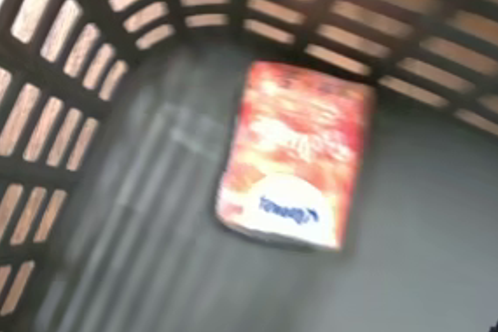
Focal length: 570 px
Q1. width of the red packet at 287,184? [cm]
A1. 5.6 centimeters

